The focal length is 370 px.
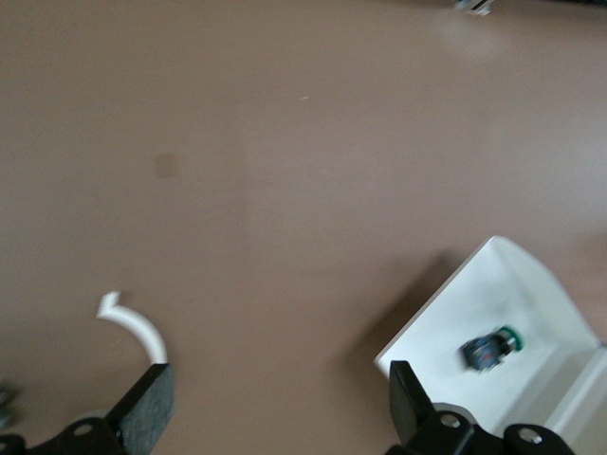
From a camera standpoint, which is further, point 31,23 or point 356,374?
point 356,374

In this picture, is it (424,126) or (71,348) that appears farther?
(424,126)

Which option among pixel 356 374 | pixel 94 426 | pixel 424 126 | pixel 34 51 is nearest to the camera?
pixel 94 426

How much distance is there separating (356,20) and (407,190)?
270 millimetres

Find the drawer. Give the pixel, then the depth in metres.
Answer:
(446, 313), 0.556 metres

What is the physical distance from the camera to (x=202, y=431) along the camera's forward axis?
1.508 ft

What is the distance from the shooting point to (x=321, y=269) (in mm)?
523

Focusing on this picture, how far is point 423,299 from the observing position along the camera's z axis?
1.917 ft

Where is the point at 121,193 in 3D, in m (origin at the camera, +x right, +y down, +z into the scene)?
(-0.220, -0.045, 0.436)

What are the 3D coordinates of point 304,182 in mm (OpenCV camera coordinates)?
(-2, -69, 518)

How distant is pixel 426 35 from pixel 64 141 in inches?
21.82

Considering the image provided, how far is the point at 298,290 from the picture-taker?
51.0cm

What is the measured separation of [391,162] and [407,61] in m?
0.170

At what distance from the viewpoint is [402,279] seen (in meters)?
0.571

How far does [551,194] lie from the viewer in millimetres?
695

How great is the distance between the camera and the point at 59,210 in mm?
412

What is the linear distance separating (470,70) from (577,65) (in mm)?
281

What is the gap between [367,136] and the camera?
0.556 meters
